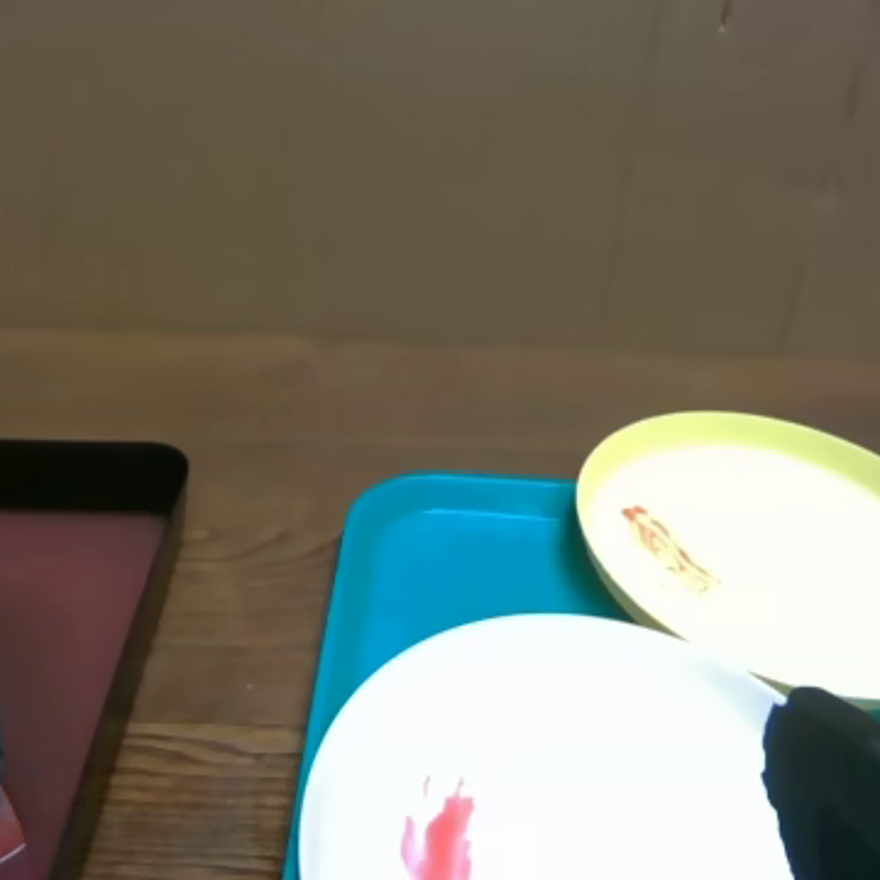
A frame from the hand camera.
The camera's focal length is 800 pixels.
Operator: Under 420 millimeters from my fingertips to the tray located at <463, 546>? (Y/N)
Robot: Y
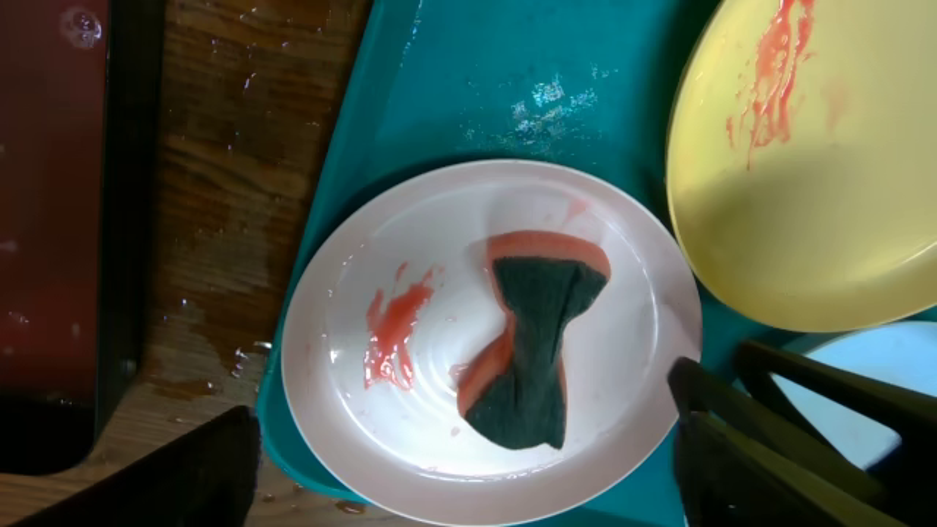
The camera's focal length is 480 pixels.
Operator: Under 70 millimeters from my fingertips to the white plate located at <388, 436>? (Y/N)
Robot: N
